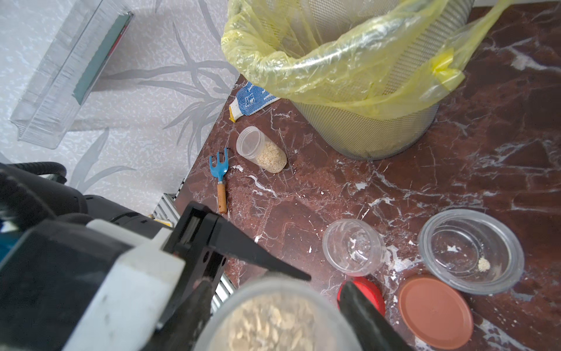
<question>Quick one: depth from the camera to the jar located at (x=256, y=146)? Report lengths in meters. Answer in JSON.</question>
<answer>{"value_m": 0.440}</answer>
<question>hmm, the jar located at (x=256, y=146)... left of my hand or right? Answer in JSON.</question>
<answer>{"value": "left"}</answer>
